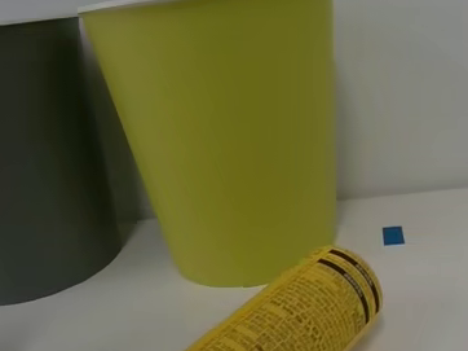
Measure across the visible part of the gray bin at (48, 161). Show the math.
Physical size ≈ 23.5 cm
Edge pixels: (58, 20), (58, 290)
Size in the image = 290 − 20 = 270 px
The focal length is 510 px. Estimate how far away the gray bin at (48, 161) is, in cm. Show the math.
Distance from the camera = focal length × physical size / size in the image = 510 × 23.5 / 270 = 44.4 cm
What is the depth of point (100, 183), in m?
0.488
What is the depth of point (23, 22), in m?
0.380
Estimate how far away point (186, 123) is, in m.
0.363
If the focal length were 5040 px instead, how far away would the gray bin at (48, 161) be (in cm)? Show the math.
Distance from the camera = focal length × physical size / size in the image = 5040 × 23.5 / 270 = 438.7 cm
